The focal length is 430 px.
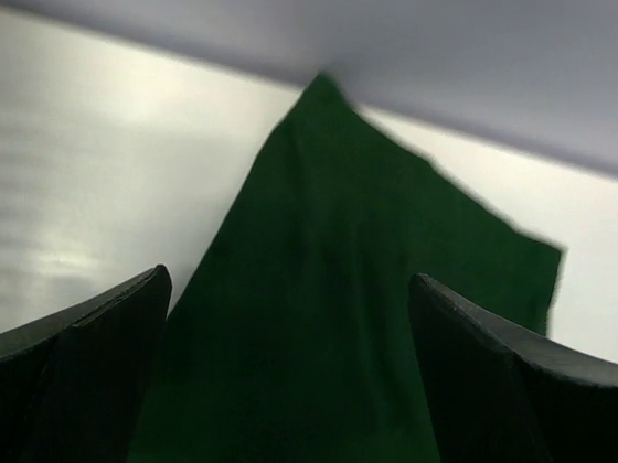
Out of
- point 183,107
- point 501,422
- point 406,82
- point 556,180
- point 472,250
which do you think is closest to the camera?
point 501,422

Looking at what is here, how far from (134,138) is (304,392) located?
132 mm

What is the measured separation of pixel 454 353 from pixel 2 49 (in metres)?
0.19

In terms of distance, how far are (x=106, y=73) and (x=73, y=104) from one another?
0.02 m

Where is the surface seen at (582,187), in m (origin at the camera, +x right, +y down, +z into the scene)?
(0.172, -0.027, 0.271)

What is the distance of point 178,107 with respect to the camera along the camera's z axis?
0.18 m

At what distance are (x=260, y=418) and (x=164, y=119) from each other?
0.13m

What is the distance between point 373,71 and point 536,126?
0.11m

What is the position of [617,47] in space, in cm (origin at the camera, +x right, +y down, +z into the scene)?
(11.7, -7.0, 16.3)

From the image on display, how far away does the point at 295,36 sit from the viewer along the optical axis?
18.1 cm

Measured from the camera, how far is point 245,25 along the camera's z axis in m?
0.18

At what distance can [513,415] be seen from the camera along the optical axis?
75 millimetres

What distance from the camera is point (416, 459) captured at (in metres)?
0.21

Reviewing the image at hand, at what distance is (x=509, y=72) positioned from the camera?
0.19 m

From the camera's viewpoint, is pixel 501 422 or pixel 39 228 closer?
pixel 501 422

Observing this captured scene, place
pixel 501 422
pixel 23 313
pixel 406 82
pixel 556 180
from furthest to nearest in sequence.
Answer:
pixel 556 180 → pixel 406 82 → pixel 23 313 → pixel 501 422

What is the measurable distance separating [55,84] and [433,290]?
160mm

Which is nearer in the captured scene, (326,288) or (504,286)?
(326,288)

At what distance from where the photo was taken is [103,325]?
10.2 centimetres

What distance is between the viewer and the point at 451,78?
7.94 inches

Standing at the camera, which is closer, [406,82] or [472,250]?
[406,82]

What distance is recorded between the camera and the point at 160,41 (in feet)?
0.60

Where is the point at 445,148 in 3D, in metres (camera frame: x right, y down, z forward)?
(0.074, -0.045, 0.234)
